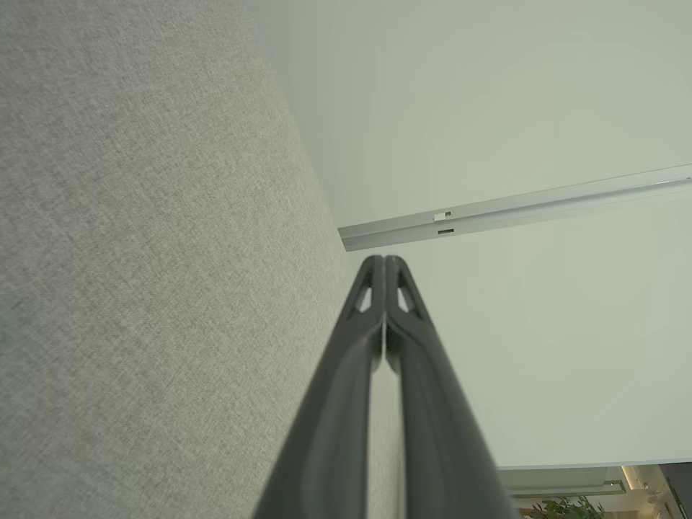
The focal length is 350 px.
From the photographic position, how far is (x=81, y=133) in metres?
0.153

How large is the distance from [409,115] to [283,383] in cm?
53.7

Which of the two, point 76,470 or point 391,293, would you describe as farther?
point 76,470

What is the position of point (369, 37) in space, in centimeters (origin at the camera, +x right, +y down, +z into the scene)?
(4.0, -37.6, 57.4)

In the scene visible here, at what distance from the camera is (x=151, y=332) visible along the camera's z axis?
173 mm

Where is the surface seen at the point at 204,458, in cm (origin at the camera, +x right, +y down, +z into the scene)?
(-7.5, 10.6, 19.2)

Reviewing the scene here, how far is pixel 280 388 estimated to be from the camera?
0.263 meters

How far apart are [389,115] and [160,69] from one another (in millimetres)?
504

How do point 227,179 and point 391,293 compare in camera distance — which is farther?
point 227,179

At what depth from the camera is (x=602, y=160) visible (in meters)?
0.606

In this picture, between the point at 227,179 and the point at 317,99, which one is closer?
the point at 227,179

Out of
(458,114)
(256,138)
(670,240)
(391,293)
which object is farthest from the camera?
(670,240)

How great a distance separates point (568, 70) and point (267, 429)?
67.3cm

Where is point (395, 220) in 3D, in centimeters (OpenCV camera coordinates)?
(11.0, -8.6, 76.0)

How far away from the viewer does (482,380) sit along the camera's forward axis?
0.990m

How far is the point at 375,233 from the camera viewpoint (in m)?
0.787

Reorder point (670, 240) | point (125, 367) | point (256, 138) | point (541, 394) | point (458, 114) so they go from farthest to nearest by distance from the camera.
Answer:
point (541, 394)
point (670, 240)
point (458, 114)
point (256, 138)
point (125, 367)

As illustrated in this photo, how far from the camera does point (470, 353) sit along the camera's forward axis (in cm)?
94.1

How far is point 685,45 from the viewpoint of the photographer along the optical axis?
0.482m

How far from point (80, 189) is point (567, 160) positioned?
28.52 inches

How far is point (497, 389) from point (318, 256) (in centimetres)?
88.0

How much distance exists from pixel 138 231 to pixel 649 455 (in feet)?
5.023

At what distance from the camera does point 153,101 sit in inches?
7.49
